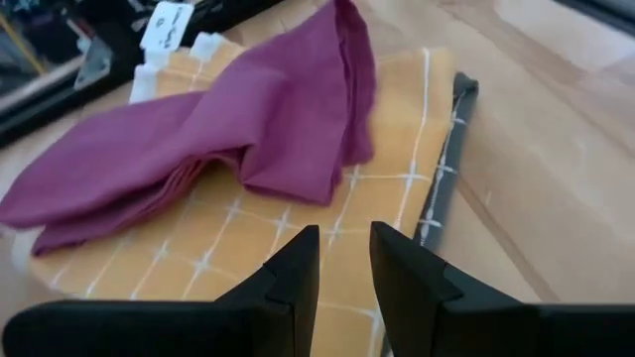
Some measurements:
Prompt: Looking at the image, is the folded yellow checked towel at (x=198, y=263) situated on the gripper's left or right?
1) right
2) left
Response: 2

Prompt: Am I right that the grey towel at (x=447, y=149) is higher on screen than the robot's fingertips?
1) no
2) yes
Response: 2

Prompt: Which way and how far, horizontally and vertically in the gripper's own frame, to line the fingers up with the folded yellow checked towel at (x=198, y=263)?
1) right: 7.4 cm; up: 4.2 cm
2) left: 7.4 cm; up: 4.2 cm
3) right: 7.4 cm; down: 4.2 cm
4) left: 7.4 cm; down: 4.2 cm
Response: 4

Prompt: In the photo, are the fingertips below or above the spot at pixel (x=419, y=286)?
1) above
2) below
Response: 1

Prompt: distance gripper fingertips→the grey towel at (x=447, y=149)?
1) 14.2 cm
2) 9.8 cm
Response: 2

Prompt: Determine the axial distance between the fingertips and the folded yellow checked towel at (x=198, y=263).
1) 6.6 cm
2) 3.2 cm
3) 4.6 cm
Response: 3

